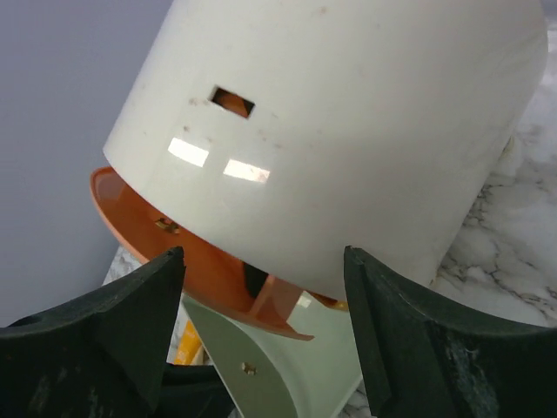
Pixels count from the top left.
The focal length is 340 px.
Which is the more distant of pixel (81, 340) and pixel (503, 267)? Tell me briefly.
Looks like pixel (503, 267).
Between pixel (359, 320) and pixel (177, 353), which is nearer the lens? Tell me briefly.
Pixel (359, 320) is nearer.
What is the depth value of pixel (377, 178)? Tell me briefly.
It's about 14.1 cm away.
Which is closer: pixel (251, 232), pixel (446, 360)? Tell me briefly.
Pixel (446, 360).
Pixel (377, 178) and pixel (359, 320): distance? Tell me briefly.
Around 5.7 cm, point to point.
